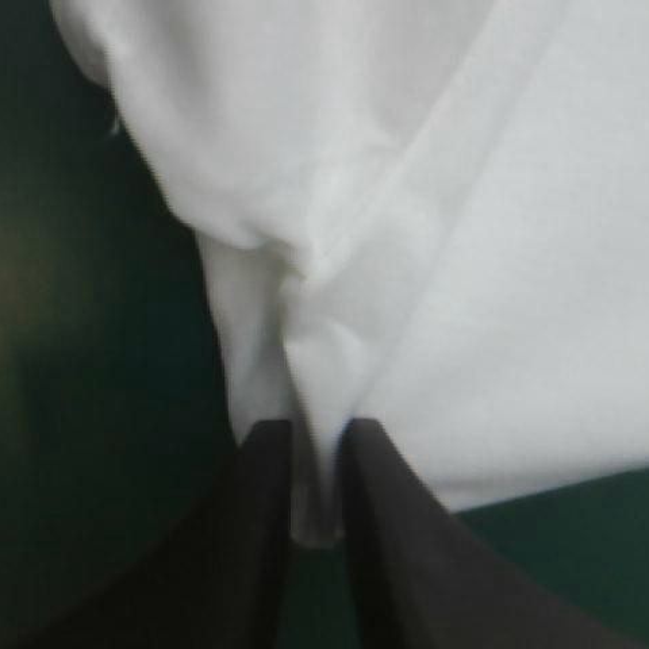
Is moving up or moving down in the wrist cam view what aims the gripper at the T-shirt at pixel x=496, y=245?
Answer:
up
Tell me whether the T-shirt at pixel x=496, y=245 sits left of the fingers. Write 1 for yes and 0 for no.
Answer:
0
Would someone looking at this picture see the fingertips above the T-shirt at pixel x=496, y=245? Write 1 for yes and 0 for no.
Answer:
0
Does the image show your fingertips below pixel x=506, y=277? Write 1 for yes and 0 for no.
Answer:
1
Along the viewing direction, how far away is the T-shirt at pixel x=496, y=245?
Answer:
0.113m
